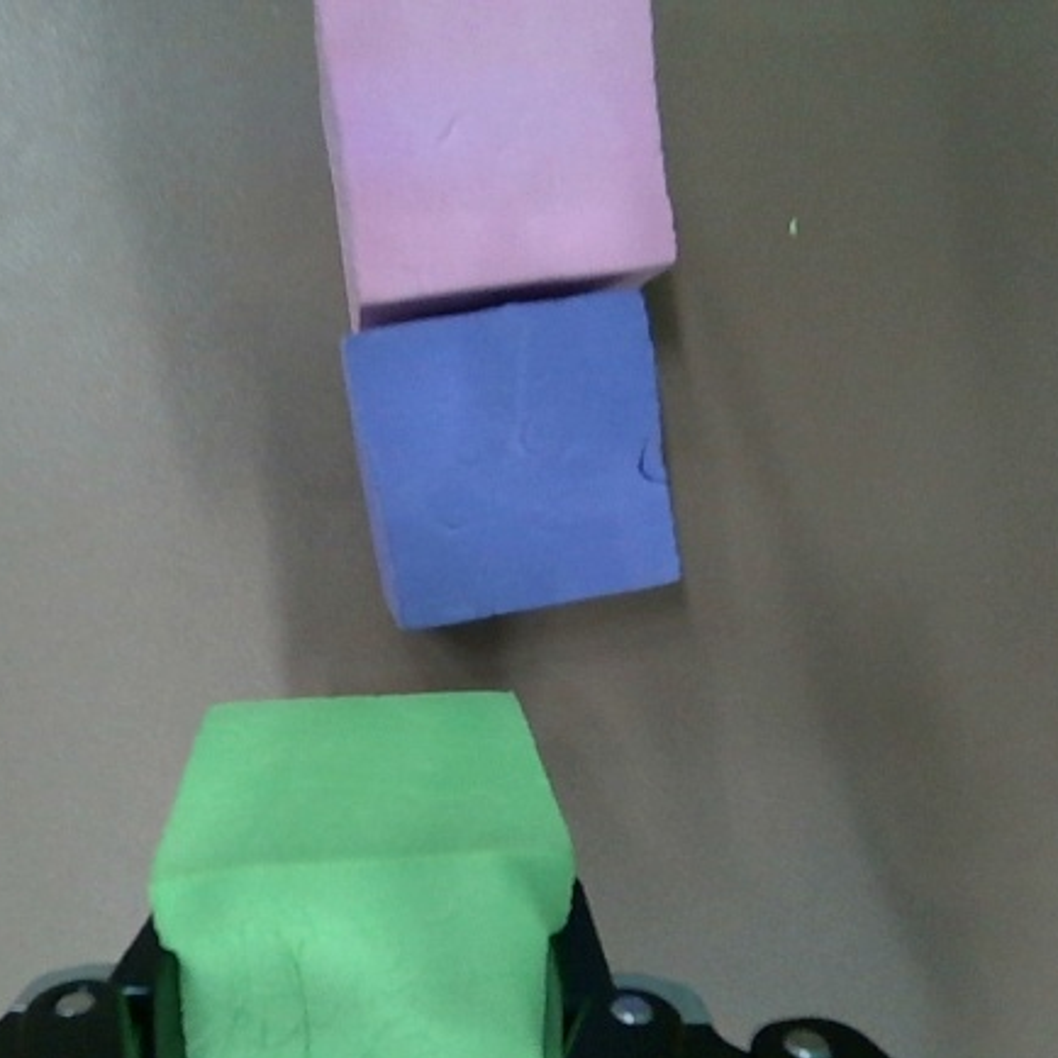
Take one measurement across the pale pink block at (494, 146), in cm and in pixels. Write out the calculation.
Physical size ≈ 6.2 cm
Edges: (332, 163), (659, 129)
Apparent size = √((659 - 332)² + (163 - 129)²) = 329 px
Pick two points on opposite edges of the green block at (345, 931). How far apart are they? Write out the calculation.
Physical size ≈ 5.4 cm
Edges: (159, 931), (554, 931)
Apparent size = 554 - 159 = 395 px
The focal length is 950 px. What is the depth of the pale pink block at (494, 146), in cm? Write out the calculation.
Depth = focal length · physical size / apparent size = 950 · 6.2 / 329 = 17.9 cm
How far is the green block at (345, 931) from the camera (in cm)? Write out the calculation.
Depth = focal length · physical size / apparent size = 950 · 5.4 / 395 = 13.0 cm
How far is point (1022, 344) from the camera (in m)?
0.247
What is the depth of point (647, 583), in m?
0.189
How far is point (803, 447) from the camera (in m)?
0.246
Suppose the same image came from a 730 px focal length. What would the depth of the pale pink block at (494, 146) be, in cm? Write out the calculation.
Depth = focal length · physical size / apparent size = 730 · 6.2 / 329 = 13.8 cm
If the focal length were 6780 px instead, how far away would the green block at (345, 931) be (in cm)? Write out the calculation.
Depth = focal length · physical size / apparent size = 6780 · 5.4 / 395 = 92.7 cm
